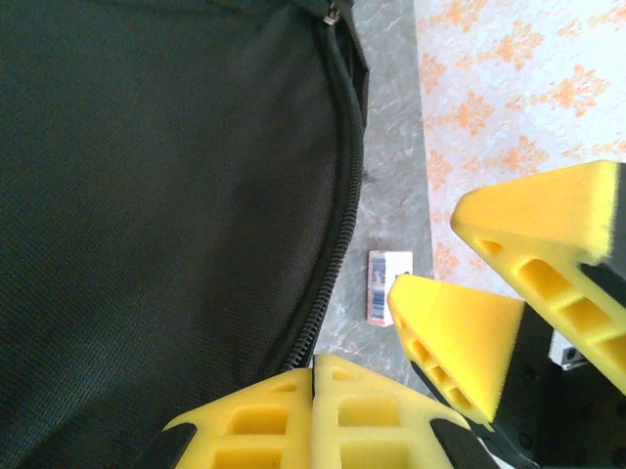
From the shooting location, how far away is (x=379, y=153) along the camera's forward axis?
0.423 metres

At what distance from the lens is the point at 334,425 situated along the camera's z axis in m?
0.062

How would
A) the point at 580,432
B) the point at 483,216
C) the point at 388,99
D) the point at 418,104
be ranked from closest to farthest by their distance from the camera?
the point at 483,216 < the point at 580,432 < the point at 388,99 < the point at 418,104

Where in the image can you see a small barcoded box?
(388, 283)

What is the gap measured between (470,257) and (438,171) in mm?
135

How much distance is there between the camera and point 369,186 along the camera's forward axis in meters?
0.411

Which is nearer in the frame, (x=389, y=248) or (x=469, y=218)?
(x=469, y=218)

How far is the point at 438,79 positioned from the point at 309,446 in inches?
23.19

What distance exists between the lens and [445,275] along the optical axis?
1.921 ft

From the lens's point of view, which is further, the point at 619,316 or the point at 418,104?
the point at 418,104

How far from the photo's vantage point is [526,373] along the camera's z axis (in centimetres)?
15.4

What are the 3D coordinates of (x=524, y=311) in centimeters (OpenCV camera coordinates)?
(9.5, 3.3, 16.8)

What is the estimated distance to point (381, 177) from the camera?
16.85 inches

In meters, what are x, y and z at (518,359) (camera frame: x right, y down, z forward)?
(0.086, 0.051, 0.156)

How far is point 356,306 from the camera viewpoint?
395 mm

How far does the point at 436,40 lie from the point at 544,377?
525mm

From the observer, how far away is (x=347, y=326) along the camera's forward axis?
1.259 ft
